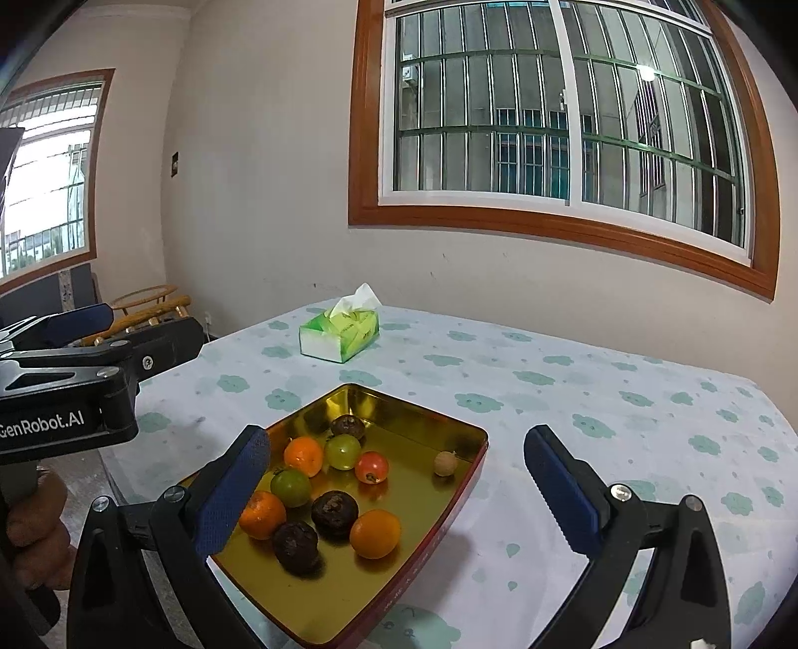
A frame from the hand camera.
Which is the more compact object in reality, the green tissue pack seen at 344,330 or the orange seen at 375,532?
The orange.
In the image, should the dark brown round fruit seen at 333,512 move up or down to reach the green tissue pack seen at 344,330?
Up.
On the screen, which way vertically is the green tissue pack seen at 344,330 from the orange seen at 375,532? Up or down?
Up.
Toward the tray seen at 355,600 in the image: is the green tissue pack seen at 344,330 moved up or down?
Down.
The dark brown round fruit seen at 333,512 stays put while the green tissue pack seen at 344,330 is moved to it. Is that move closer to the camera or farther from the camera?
Closer.
